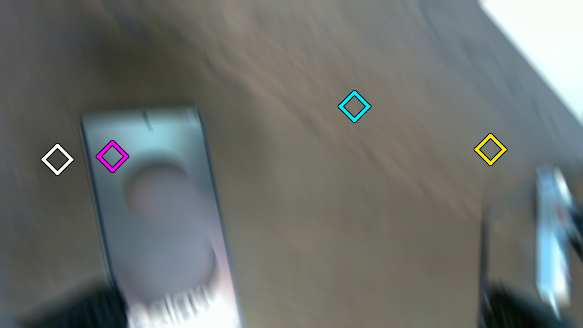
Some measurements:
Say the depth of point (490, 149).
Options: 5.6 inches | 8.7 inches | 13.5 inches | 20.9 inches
20.9 inches
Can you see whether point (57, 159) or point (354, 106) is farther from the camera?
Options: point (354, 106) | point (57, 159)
point (354, 106)
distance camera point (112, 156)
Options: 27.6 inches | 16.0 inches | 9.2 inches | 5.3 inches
9.2 inches
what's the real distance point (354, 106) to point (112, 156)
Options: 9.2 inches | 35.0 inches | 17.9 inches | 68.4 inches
9.2 inches
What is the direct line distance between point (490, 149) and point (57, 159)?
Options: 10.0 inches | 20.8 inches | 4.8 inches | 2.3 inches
20.8 inches
